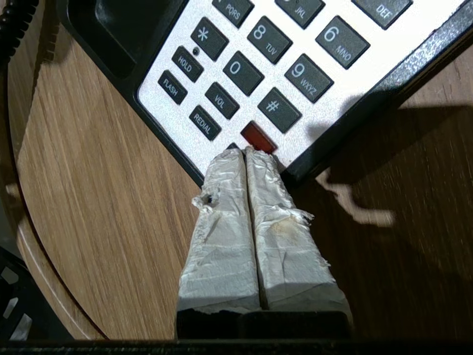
[request] I want to know how far the keypad seen at column 340, row 41 is from the camera.
[reply] It's roughly 106 mm from the lens.
[request] I need the length of the keypad seen at column 340, row 41.
[reply] Maybe 15 mm.
